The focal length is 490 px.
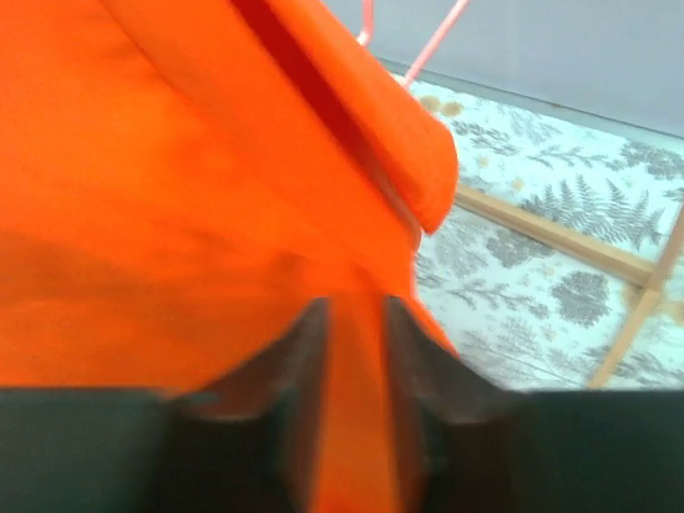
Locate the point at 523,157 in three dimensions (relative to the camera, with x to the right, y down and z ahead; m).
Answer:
(0.232, -0.127, 0.613)

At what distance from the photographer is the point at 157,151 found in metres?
0.152

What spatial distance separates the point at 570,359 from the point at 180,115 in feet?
1.539

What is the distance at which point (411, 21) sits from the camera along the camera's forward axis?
2.242 feet

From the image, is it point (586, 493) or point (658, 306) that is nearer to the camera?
point (586, 493)

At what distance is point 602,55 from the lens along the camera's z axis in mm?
539

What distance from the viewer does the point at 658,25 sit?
0.469 m

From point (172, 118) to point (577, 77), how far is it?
0.585 meters

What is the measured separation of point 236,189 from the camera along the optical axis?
0.153 m

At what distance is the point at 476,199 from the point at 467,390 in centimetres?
52.6

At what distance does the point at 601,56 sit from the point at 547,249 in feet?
0.757

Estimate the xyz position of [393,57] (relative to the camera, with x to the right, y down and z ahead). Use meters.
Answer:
(0.083, -0.321, 0.780)

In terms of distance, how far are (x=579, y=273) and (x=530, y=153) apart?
0.174 meters

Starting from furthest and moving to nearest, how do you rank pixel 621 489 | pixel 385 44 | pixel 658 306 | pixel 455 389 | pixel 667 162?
pixel 385 44, pixel 667 162, pixel 658 306, pixel 455 389, pixel 621 489

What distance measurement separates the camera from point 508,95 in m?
0.669

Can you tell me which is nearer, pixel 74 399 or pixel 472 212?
pixel 74 399

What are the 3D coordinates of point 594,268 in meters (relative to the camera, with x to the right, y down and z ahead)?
(0.276, 0.013, 0.522)

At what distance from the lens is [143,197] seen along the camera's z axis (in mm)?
153

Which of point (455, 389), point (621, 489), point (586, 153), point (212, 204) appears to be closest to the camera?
point (621, 489)

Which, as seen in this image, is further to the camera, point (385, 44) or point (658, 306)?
point (385, 44)

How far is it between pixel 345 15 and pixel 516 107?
31.8 centimetres

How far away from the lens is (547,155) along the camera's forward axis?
602 mm

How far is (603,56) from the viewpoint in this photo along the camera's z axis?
539 millimetres
